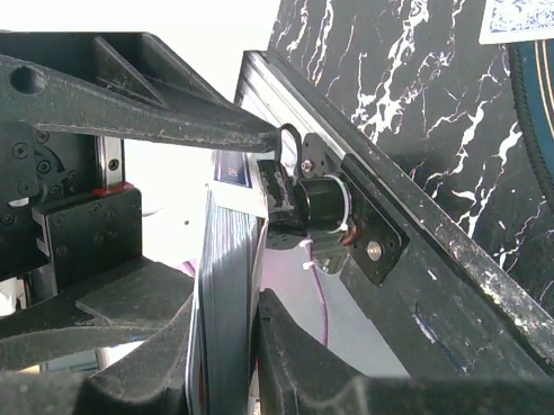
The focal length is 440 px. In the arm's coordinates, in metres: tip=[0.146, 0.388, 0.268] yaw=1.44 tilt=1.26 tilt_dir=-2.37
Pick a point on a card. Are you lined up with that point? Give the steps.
Card: pixel (535, 2)
Going straight down, the gripper lands: right of the picture
Gap right in the picture ≈ -0.082 m
Gap up in the picture ≈ 0.138 m
Picture right, in the arm's axes = (cos(yaw), sin(yaw)) = (cos(1.44), sin(1.44)) = (0.130, 0.991)
Picture up, in the arm's axes = (-sin(yaw), cos(yaw)) = (-0.991, 0.130)
Move = gap right × picture right + gap up × picture up = -0.082 × (0.130, 0.991) + 0.138 × (-0.991, 0.130) = (-0.147, -0.063) m
Goal = tip + move = (0.146, 0.388) + (-0.147, -0.063) = (-0.001, 0.325) m
Length of the move = √((-0.147)² + (-0.063)²) = 0.160 m
Lined up (within 0.02 m)? 0.160 ≥ 0.02, so no
